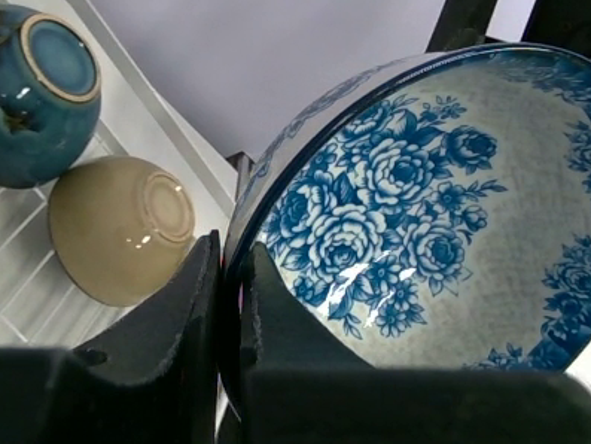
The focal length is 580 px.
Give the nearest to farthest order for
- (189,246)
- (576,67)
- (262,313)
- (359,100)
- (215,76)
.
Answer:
(262,313) < (359,100) < (576,67) < (189,246) < (215,76)

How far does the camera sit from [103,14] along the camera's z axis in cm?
59.1

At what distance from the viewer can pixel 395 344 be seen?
0.191 metres

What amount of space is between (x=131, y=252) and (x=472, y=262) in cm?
24.9

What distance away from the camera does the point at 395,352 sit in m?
0.191

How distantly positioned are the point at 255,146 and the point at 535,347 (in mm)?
588

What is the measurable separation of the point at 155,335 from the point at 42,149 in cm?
29.6

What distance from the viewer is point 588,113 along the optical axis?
160 mm

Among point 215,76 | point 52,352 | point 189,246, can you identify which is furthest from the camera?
point 215,76

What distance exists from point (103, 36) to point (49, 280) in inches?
7.19

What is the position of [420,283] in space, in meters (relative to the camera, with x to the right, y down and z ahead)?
(0.040, 0.020, 0.193)

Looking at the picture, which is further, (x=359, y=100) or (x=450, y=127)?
(x=450, y=127)

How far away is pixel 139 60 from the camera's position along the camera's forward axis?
2.087 ft

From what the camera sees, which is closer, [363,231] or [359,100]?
[359,100]

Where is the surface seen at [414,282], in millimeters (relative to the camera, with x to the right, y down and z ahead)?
(38, 19, 192)

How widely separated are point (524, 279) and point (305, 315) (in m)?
0.116

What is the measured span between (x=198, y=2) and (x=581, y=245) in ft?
1.642

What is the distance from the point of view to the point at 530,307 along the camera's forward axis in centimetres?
18.8

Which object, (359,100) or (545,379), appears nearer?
(545,379)

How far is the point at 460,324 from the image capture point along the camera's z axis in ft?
0.633

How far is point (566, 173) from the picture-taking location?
0.175m

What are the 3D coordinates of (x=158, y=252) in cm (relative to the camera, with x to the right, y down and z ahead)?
(-9.3, 2.0, 39.0)

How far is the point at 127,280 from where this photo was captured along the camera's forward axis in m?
0.388
